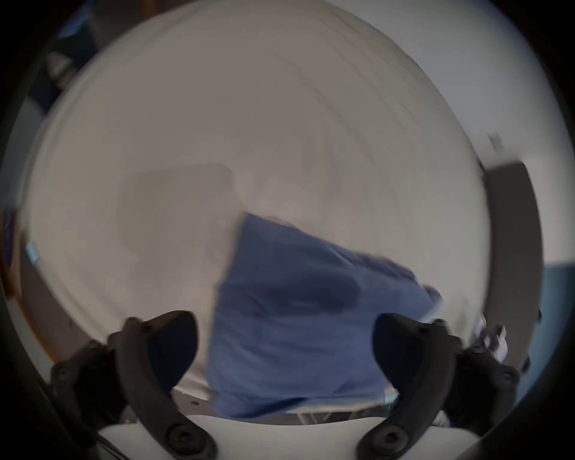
**Question:** Checking: how far is point (x=435, y=227) from my camera right now? Report lengths in meters.
**Answer:** About 0.275 meters

**Question:** Can you tell if point (x=433, y=226) is more than 0.1 meters away from the camera?
**Answer:** Yes

**Question:** What's the depth of point (x=341, y=156) in this frame? Report lengths in meters.
**Answer:** About 0.197 meters

**Question:** Kindly provide the distance between point (x=268, y=84) and point (x=433, y=226). Report lengths in meters.
**Answer:** About 0.401 meters

**Question:** Looking at this photo, would you say point (x=268, y=84) is nearer to the camera than point (x=403, y=209)?
**Answer:** Yes

**Question:** Estimate how far from the lens point (x=372, y=144) is. Report lengths in meters.
**Answer:** About 0.218 meters

